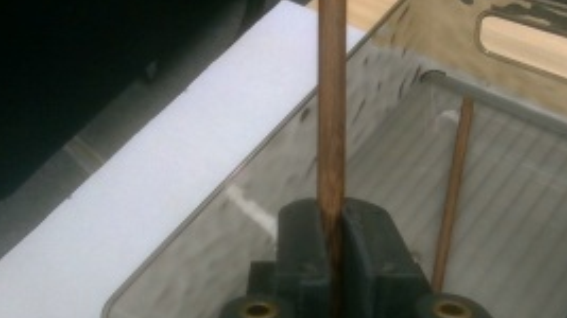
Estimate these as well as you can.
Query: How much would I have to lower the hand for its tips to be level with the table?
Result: The drop is 15.1 centimeters.
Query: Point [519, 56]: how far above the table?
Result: Its height is 3.1 centimeters.
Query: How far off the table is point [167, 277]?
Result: Its height is 5.6 centimeters.
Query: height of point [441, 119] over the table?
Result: It's 0.0 centimeters up.
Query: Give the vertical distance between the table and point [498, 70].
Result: It's 1.9 centimeters up.
